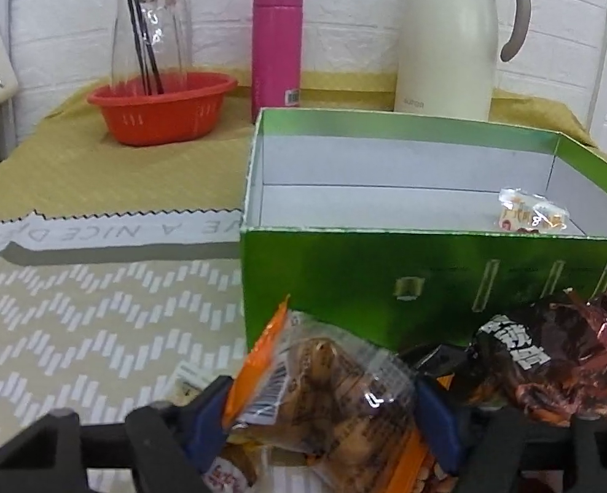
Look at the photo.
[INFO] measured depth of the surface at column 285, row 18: 51.3 cm
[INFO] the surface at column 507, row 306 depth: 20.8 cm
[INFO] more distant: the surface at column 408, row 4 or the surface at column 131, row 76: the surface at column 408, row 4
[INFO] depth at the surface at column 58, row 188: 39.6 cm
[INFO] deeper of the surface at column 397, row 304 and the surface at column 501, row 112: the surface at column 501, row 112
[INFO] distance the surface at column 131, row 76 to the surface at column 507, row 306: 47.5 cm
